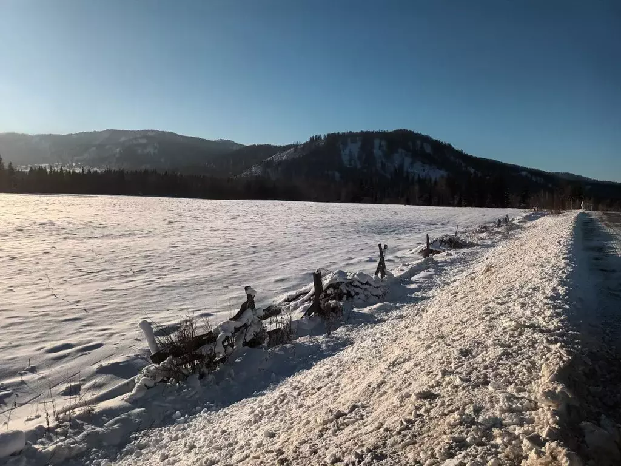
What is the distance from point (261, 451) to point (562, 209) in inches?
2570

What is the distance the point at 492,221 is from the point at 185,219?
3364cm

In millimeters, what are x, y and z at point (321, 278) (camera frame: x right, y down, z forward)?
(283, 1205, 9266)

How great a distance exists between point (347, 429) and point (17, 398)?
216 inches

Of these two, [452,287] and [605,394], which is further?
[452,287]

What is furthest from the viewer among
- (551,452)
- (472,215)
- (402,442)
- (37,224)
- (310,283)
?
(472,215)

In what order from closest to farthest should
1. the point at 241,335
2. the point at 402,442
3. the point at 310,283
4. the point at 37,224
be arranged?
the point at 402,442 → the point at 241,335 → the point at 310,283 → the point at 37,224

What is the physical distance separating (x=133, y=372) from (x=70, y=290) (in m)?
6.83

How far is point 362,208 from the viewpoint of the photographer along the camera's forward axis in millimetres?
63688

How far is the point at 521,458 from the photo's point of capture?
2.54 m

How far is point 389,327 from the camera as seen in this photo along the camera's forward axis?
7457mm

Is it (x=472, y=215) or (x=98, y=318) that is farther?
(x=472, y=215)

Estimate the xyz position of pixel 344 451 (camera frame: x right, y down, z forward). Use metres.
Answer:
(0.31, 1.99, 3.16)

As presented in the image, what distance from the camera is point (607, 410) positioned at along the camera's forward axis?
3.15 meters

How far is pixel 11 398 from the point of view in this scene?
18.2 ft

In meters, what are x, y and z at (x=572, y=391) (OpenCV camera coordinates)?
(2.46, 1.48, 3.26)

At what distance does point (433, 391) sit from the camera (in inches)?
145

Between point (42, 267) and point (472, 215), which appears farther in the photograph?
point (472, 215)

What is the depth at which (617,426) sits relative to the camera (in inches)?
115

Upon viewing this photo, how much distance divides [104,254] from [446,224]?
32235 mm

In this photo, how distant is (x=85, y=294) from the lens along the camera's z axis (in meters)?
11.2

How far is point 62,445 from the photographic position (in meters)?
4.18

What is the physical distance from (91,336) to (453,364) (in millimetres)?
7814
